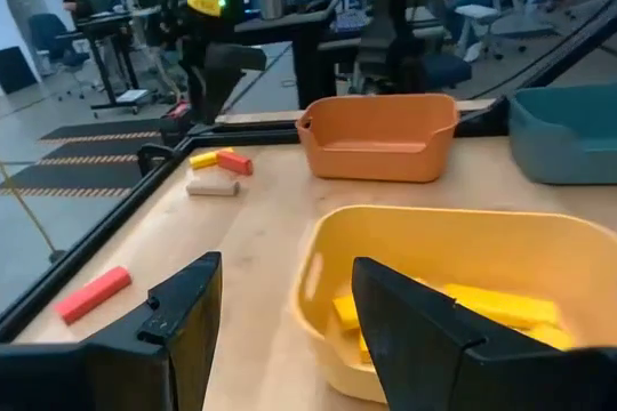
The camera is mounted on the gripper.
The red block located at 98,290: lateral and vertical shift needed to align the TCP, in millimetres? left: 183 mm and down: 156 mm
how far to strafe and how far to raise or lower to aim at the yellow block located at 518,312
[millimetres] right: 184 mm and down: 115 mm
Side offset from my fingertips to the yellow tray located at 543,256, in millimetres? right: 206 mm
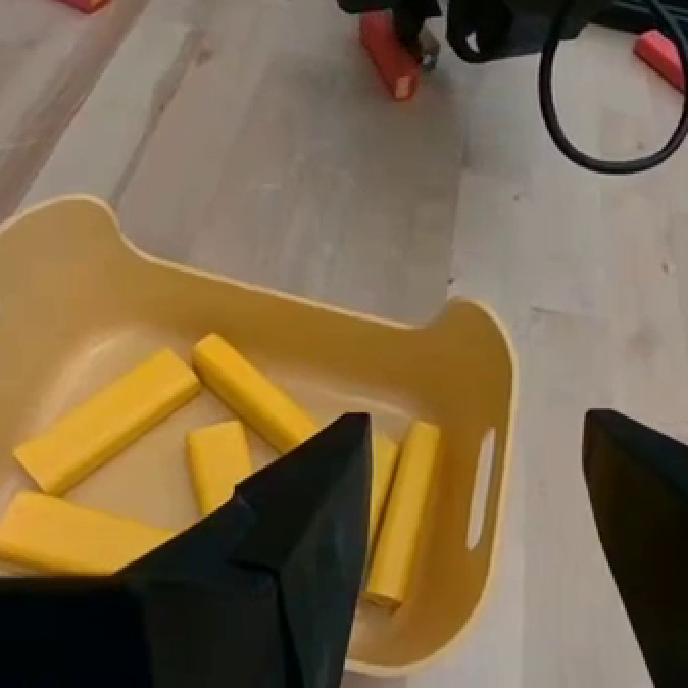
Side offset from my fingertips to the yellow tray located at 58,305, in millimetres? left: 162 mm
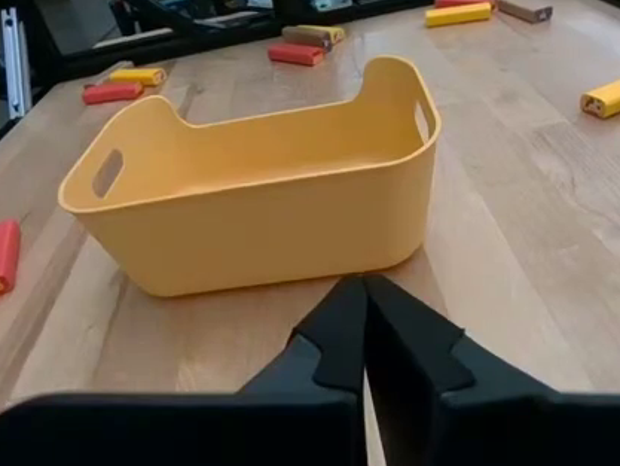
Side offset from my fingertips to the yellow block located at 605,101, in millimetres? right: 198 mm
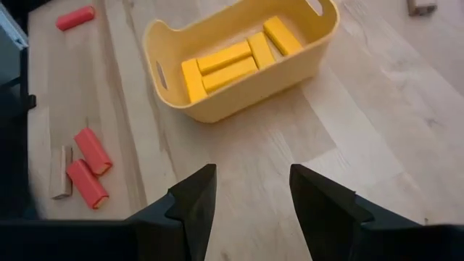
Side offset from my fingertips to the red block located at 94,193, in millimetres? left: 189 mm
